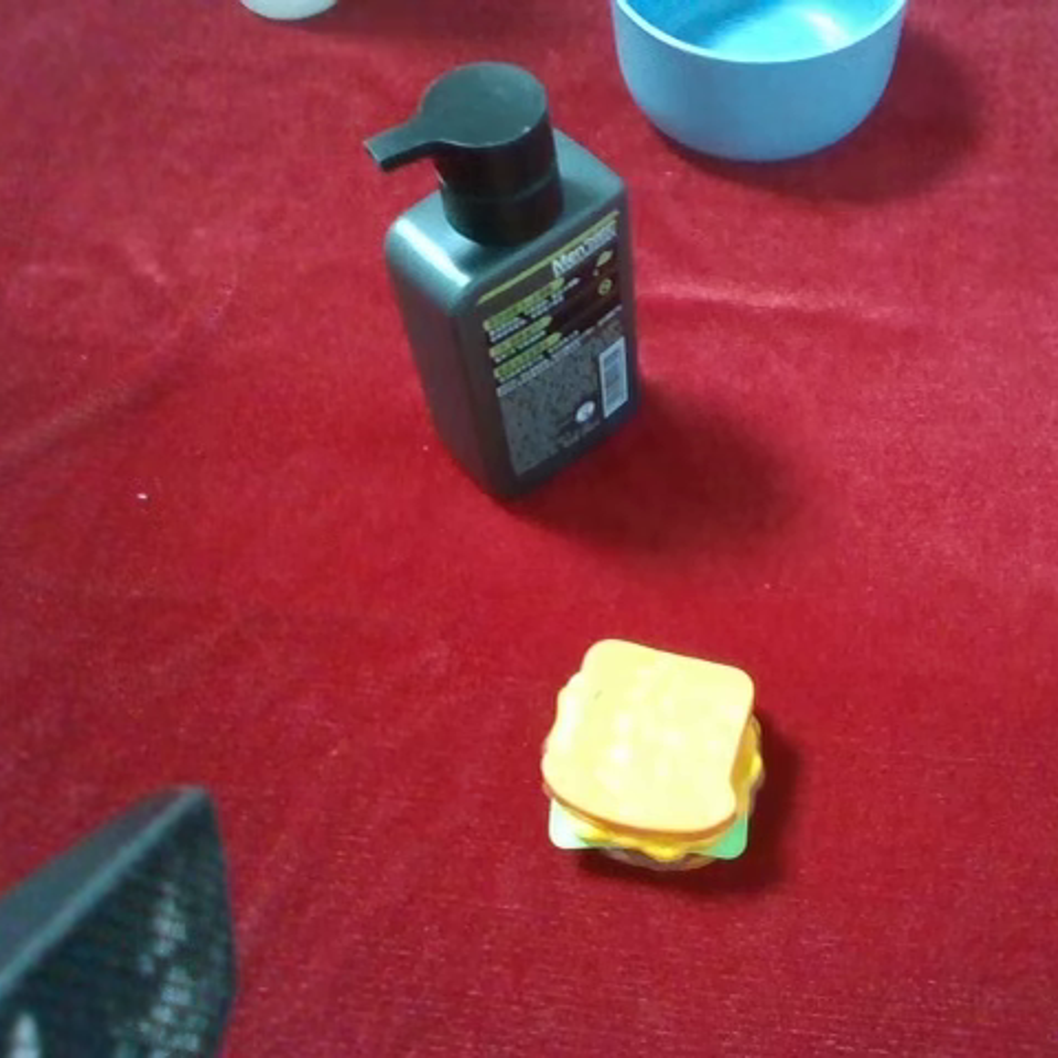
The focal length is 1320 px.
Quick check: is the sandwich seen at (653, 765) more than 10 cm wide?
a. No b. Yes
a
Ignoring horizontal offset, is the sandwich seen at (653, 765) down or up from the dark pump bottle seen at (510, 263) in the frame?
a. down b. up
a
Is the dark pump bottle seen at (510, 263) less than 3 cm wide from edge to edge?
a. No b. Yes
a
